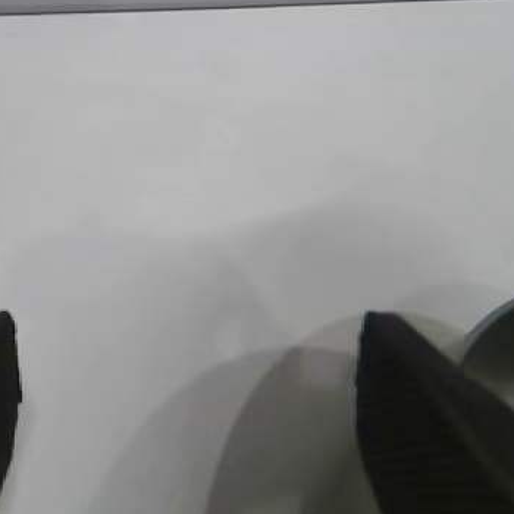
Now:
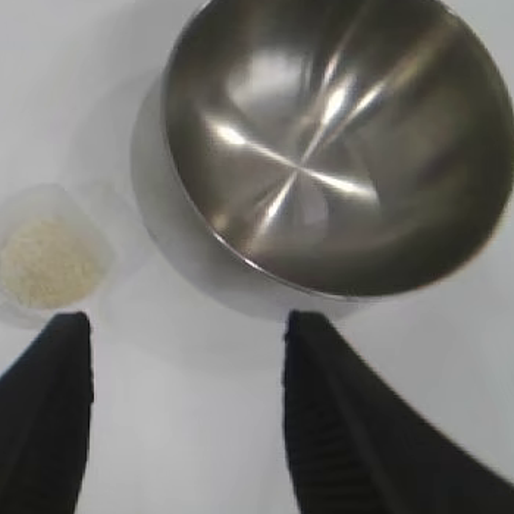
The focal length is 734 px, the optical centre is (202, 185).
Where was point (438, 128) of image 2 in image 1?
out of view
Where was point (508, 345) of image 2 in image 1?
out of view
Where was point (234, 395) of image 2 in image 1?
out of view
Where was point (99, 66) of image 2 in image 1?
[178, 359]
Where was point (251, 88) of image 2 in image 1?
hidden
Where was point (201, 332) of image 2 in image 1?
out of view
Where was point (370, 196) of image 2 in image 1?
out of view
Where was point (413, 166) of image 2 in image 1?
out of view
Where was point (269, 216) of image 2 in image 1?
out of view
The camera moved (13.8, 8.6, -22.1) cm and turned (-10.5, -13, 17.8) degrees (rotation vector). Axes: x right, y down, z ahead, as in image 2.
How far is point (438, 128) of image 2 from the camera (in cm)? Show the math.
Match in image 1: out of view, so can't triangulate
Estimated depth ≈ 48.1 cm
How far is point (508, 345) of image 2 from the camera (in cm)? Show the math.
Match in image 1: out of view, so can't triangulate
Estimated depth ≈ 49.4 cm
